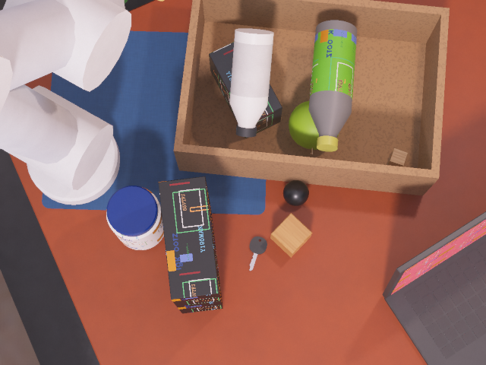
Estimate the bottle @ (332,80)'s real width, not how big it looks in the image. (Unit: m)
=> 0.06 metres
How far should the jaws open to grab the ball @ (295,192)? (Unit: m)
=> 0.04 metres
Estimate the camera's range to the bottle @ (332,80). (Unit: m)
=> 1.33 metres
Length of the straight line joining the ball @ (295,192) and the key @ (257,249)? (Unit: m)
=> 0.11 metres
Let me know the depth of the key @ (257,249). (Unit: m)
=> 1.41 metres
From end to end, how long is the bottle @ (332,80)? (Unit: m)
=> 0.19 metres
